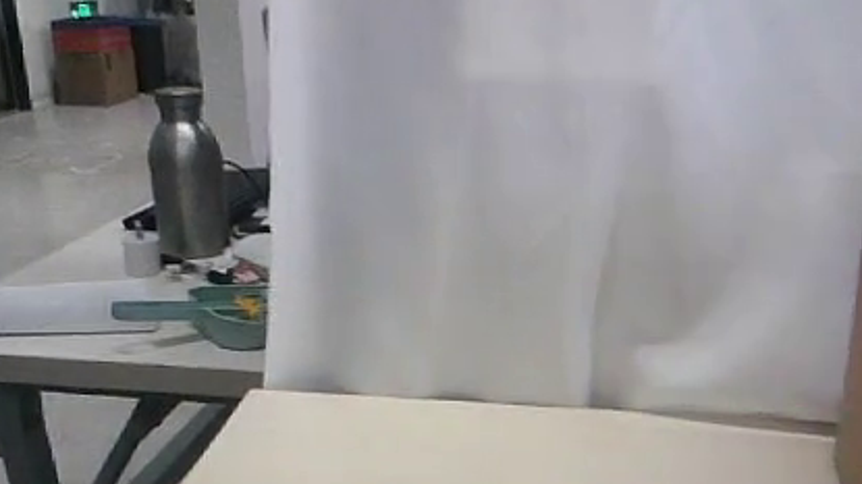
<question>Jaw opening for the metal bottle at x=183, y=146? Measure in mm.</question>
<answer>64</answer>
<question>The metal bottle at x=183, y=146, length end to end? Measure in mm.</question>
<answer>153</answer>
